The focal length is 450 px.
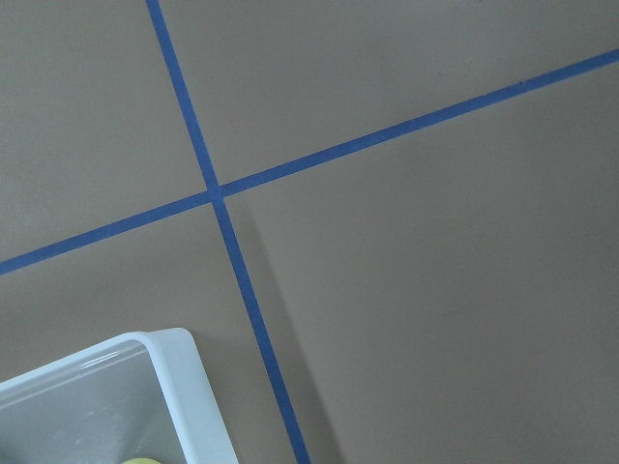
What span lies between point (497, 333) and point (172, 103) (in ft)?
1.036

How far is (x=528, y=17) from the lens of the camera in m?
0.366

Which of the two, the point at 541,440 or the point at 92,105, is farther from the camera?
the point at 92,105

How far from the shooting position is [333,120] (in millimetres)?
363

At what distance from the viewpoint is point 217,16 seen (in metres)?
0.370

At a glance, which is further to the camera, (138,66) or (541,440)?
(138,66)

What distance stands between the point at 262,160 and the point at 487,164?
180 mm

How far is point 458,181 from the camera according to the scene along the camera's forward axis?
1.174ft

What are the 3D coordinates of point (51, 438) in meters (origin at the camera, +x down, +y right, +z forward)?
(0.158, -0.201, 0.347)

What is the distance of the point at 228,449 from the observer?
1.079ft

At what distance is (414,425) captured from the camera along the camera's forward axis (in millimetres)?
345

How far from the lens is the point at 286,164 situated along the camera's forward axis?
36.1 centimetres

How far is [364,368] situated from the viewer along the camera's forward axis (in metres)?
0.349

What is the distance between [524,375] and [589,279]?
91 mm

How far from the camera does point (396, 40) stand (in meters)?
0.367

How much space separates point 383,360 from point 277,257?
115mm

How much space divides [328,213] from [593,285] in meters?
0.214

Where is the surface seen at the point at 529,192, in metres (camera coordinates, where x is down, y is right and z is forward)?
(-0.033, 0.174, 0.356)

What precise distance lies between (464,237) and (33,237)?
344mm

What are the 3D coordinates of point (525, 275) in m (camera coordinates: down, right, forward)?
(0.032, 0.169, 0.352)
